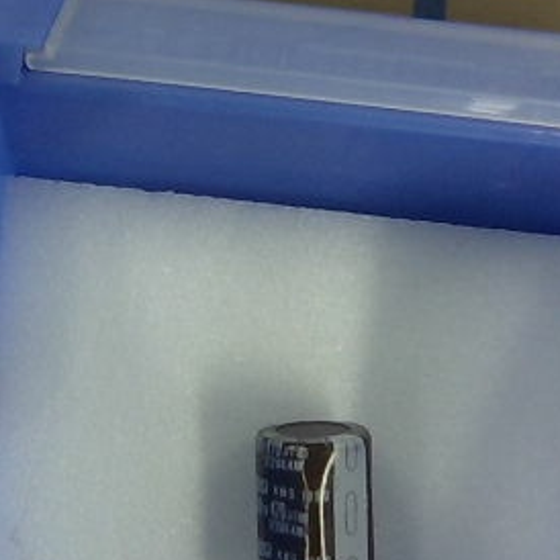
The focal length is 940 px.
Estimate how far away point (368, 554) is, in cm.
24.6
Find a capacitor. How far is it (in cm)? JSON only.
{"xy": [313, 462], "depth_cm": 24.0}
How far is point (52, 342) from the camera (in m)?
0.263
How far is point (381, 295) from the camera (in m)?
0.268
